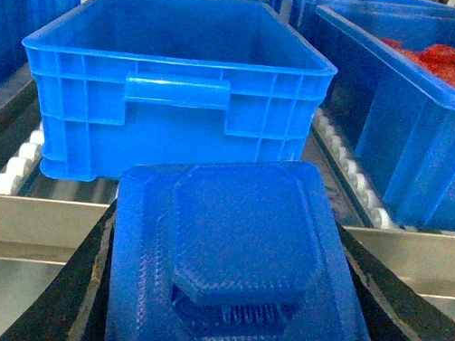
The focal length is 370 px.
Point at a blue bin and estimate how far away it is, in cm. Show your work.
Position in the image: (166, 91)
Opposite edges: (38, 91), (326, 61)
Span in the image = sqrt((326 - 38)^2 + (91 - 61)^2) = 290 px
True span: about 30.5 cm
Depth = focal length * true span / span in the image = 370 * 30.5 / 290 = 38.9 cm
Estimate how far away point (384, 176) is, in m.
0.443
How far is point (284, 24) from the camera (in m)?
0.552
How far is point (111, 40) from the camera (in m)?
0.730
